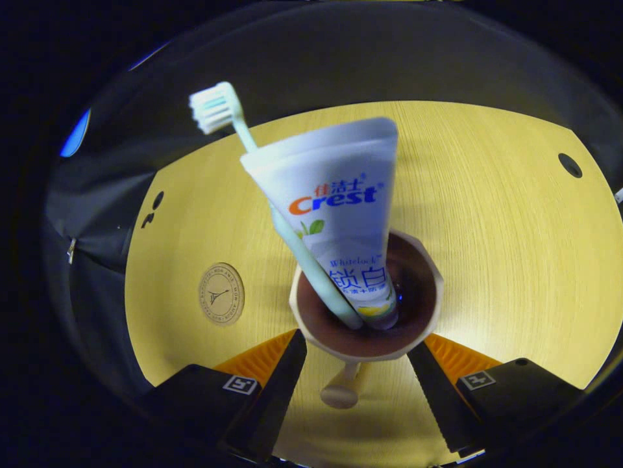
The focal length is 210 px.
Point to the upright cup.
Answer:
[366, 341]

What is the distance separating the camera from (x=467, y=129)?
0.195 m

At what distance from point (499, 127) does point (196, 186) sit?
0.542 metres

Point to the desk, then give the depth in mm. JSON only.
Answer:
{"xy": [519, 260], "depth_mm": 128}

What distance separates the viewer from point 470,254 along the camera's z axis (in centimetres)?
15.4

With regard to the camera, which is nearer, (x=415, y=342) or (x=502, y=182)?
(x=415, y=342)

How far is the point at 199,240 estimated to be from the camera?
0.301 metres

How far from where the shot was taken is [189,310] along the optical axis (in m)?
0.267

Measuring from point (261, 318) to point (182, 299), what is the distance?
0.172 metres

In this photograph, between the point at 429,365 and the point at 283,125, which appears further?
the point at 283,125

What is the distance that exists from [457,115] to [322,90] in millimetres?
209

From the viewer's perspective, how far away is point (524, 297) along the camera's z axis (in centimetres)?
11.3

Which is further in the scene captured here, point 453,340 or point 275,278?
point 275,278

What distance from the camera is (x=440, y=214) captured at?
0.587 feet

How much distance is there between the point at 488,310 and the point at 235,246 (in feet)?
0.989

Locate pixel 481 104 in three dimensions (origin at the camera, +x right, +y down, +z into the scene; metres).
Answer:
(0.258, -0.250, 0.186)

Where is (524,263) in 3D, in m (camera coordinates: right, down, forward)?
(0.209, 0.033, 0.124)

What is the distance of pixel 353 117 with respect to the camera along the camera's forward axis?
27.2cm

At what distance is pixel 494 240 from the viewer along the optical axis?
14.7 cm
